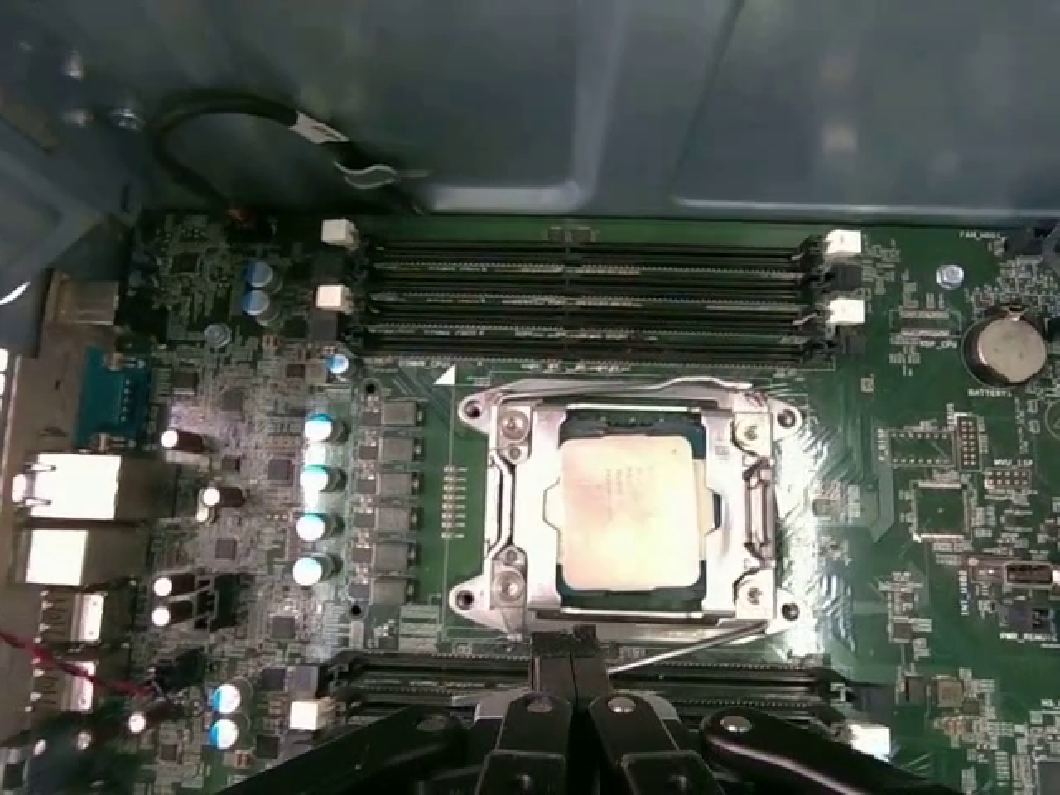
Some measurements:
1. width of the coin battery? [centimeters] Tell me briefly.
The span of the coin battery from edge to edge is 2.4 cm.
